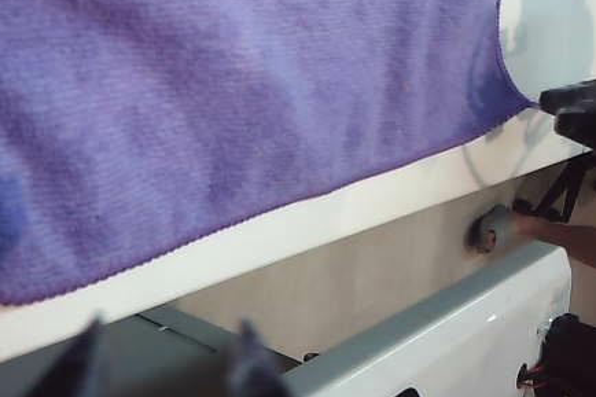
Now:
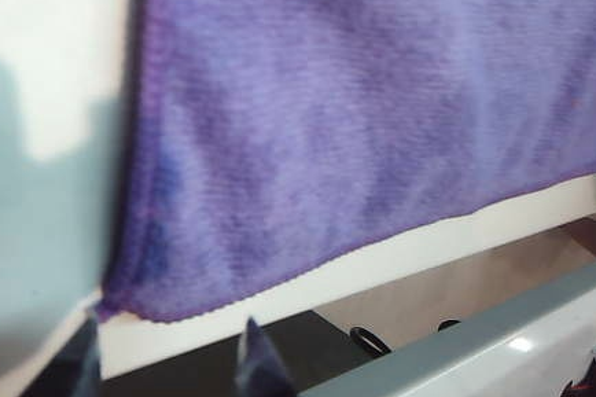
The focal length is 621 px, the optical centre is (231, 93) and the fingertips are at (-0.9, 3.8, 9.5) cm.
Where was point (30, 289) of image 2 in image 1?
out of view
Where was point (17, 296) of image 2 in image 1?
out of view
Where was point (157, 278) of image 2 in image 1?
out of view
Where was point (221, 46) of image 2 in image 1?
[13, 61]
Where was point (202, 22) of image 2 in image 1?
out of view
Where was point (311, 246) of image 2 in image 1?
[157, 230]
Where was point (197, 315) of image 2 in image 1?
[47, 297]
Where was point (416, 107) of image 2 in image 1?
[227, 99]
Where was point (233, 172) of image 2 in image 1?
[51, 166]
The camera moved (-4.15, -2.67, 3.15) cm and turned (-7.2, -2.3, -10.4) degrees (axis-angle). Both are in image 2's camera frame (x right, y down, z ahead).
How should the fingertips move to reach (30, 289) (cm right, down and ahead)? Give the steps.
In image 1: out of view, so can't triangulate
Depth ≈ 11.5 cm
Right of the camera = (x − centre x) × depth ÷ focal length = (30 − 231) × 11.5 ÷ 621 = -3.7 cm
Down from the camera = (y − centre y) × depth ÷ focal length = (289 − 93) × 11.5 ÷ 621 = 3.6 cm
Offset = (right, down, depth) − fingertips = (-3.7, 3.6, 11.5) − (-0.9, 3.8, 9.5) = (-2.8, -0.2, 2.0) cm
Between the fingers? no
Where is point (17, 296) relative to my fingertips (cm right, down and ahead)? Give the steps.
In image 1: out of view, so can't triangulate
Depth ≈ 11.4 cm
Right of the camera = (x − centre x) × depth ÷ focal length = (17 − 231) × 11.4 ÷ 621 = -3.9 cm
Down from the camera = (y − centre y) × depth ÷ focal length = (296 − 93) × 11.4 ÷ 621 = 3.7 cm
Offset = (right, down, depth) − fingertips = (-3.9, 3.7, 11.4) − (-0.9, 3.8, 9.5) = (-3.0, -0.1, 1.9) cm
Between the fingers? no
